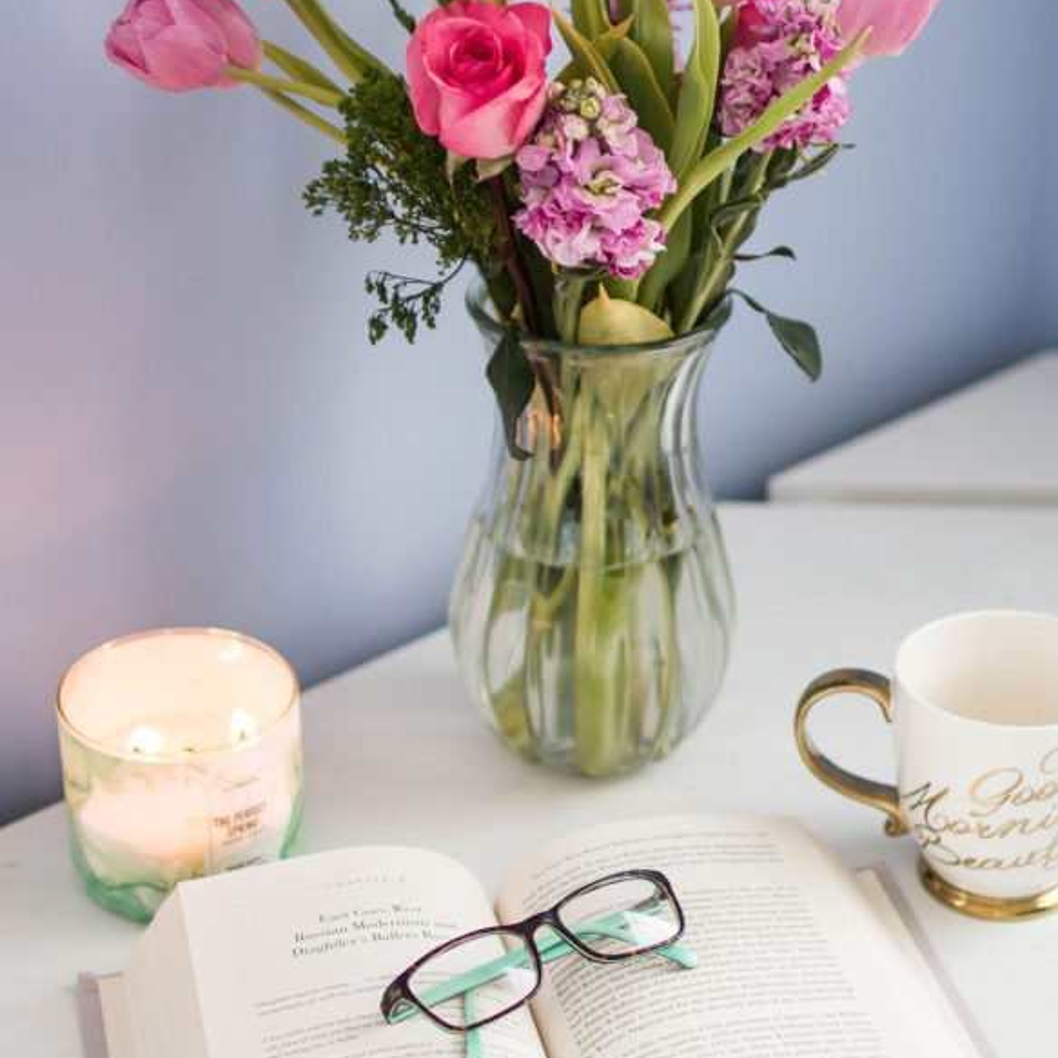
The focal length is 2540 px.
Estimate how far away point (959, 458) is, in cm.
139.6
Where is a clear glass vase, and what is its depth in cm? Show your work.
Location: (596, 559)
Edge pixels: (585, 772), (610, 349)
Size in the image = √((610 − 585)² + (772 − 349)²) = 424 px
Physical size ≈ 17.6 cm
Distance = focal length × physical size / size in the image = 2540 × 17.6 / 424 = 105.4 cm
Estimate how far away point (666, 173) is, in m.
0.932
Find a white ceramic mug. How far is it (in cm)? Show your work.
Location: (993, 752)
Edge pixels: (989, 610), (997, 915)
Size in the image = √((997 − 989)² + (915 − 610)²) = 305 px
Physical size ≈ 11.8 cm
Distance = focal length × physical size / size in the image = 2540 × 11.8 / 305 = 98.3 cm
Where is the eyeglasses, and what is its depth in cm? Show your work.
Location: (523, 955)
Edge pixels: (385, 1013), (675, 899)
Size in the image = √((675 − 385)² + (1013 − 899)²) = 312 px
Physical size ≈ 11.4 cm
Distance = focal length × physical size / size in the image = 2540 × 11.4 / 312 = 92.8 cm
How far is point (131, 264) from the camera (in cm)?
105.4
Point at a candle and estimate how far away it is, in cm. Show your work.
Location: (178, 763)
Edge pixels: (124, 911), (227, 632)
Size in the image = √((227 − 124)² + (911 − 632)²) = 297 px
Physical size ≈ 11.6 cm
Distance = focal length × physical size / size in the image = 2540 × 11.6 / 297 = 99.2 cm
